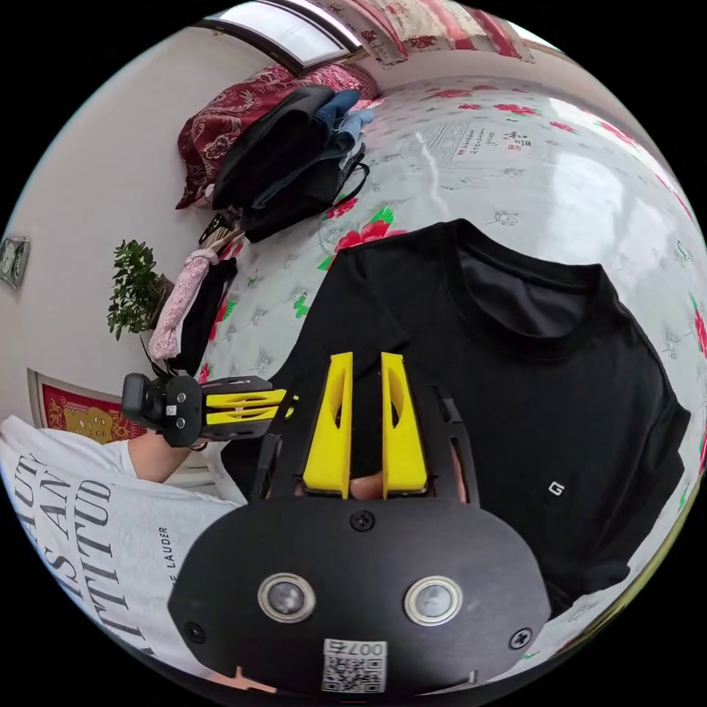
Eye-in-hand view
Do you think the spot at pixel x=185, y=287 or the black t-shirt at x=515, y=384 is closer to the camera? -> the black t-shirt at x=515, y=384
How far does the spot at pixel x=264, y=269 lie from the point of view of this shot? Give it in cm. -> 46.3 cm
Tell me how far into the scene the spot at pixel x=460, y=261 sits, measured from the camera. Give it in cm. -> 21.4 cm
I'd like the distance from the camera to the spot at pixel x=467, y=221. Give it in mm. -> 197 mm
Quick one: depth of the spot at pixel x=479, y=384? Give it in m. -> 0.179 m
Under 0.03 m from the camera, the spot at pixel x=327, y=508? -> no
